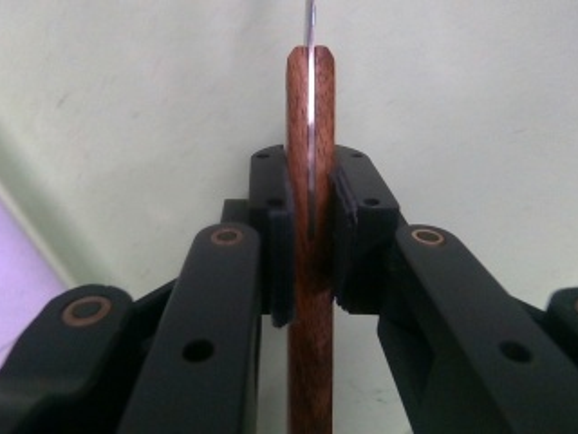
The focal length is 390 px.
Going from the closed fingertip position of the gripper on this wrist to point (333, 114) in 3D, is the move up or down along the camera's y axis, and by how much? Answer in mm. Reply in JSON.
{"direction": "up", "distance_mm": 21}

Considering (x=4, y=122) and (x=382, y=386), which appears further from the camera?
(x=382, y=386)

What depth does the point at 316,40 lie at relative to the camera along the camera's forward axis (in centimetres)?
12.2

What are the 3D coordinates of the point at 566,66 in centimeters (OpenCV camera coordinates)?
(10.0, -5.4, 14.3)

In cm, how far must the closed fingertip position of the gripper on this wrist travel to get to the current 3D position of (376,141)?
3.8

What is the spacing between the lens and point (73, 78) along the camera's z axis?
4.18 inches

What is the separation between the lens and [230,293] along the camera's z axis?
0.063 m

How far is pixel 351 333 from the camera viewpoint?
0.126 metres

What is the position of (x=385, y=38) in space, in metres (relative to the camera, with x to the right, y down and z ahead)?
(0.031, -0.057, 0.127)

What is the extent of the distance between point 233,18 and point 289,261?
0.254ft

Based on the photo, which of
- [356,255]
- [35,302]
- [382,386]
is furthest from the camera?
[382,386]

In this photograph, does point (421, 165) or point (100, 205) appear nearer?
point (100, 205)

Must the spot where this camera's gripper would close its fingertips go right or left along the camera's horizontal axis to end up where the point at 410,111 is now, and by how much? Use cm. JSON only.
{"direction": "right", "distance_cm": 3.8}

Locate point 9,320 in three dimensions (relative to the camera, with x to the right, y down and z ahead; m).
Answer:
(-0.078, 0.029, 0.106)

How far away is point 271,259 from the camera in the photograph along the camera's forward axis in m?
0.083

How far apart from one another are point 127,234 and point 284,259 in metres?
0.053

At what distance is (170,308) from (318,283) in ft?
0.140

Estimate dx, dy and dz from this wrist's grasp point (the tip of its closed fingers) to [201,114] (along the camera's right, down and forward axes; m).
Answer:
(-0.027, -0.025, 0.006)

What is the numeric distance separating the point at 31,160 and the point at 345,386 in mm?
114

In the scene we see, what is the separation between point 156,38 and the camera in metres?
0.111

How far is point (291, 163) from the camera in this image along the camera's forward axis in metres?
0.096

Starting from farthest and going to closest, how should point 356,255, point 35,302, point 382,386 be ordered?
1. point 382,386
2. point 35,302
3. point 356,255

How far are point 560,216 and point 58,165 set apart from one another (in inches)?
6.55

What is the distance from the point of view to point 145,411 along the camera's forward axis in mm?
45

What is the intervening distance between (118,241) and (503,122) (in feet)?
0.432

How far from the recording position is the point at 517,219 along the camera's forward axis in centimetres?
13.9
